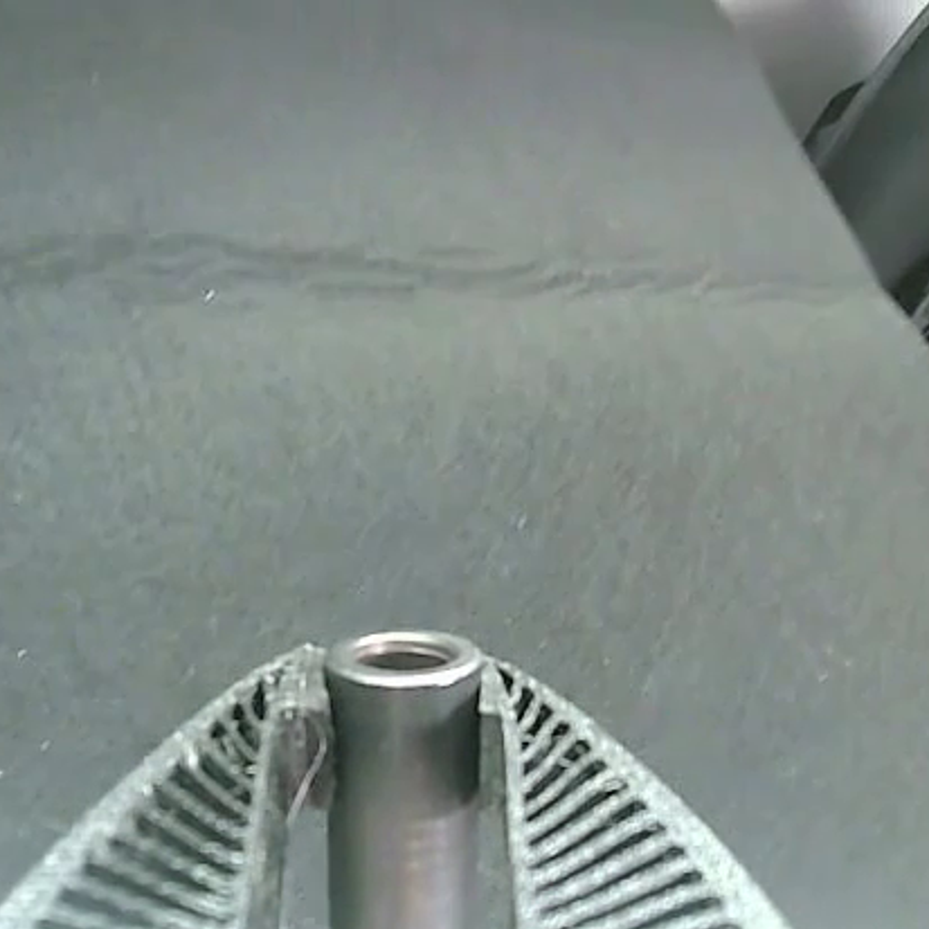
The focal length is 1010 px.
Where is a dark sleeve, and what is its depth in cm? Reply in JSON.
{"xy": [401, 788], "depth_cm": 12.5}
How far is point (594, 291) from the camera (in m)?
0.33
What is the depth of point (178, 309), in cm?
23.8
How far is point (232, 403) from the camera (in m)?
0.23
